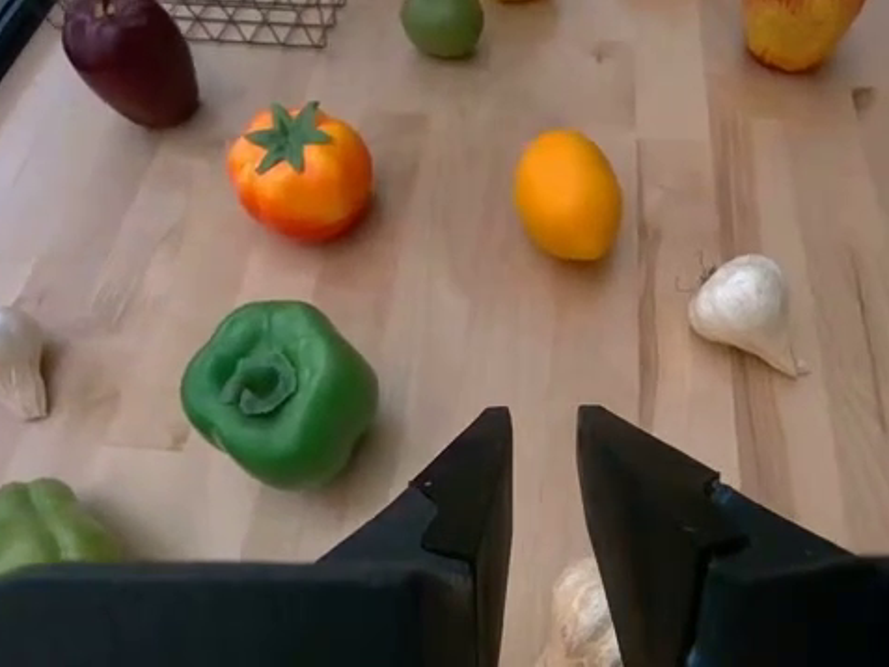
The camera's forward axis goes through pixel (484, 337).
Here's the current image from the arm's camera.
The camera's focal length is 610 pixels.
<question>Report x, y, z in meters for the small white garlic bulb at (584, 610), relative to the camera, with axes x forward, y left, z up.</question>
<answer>(0.262, -0.044, -0.119)</answer>
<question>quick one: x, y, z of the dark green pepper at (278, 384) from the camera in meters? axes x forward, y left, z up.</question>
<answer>(0.246, 0.084, -0.019)</answer>
